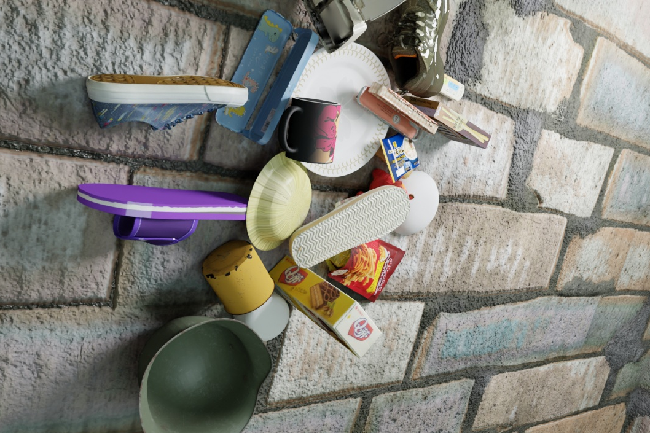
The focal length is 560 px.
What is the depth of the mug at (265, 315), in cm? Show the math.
Opposite edges: (232, 315), (290, 311)
Real size across the line of sight ~ 10.8 cm
Size in the image = sqrt((290 - 232)**2 + (315 - 311)**2) = 58 px
Distance from the camera = focal length * real size / size in the image = 560 * 10.8 / 58 = 104.3 cm
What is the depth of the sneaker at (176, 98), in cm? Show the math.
Opposite edges: (88, 96), (248, 98)
Real size across the line of sight ~ 23.9 cm
Size in the image = sqrt((248 - 88)**2 + (98 - 96)**2) = 160 px
Distance from the camera = focal length * real size / size in the image = 560 * 23.9 / 160 = 83.7 cm
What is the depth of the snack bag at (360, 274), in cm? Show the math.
Opposite edges: (325, 261), (380, 292)
Real size across the line of sight ~ 13.7 cm
Size in the image = sqrt((380 - 325)**2 + (292 - 261)**2) = 63 px
Distance from the camera = focal length * real size / size in the image = 560 * 13.7 / 63 = 121.8 cm
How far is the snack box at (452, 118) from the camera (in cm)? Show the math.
Opposite edges: (405, 95), (486, 147)
Real size across the line of sight ~ 20.3 cm
Size in the image = sqrt((486 - 405)**2 + (147 - 95)**2) = 96 px
Distance from the camera = focal length * real size / size in the image = 560 * 20.3 / 96 = 118.4 cm
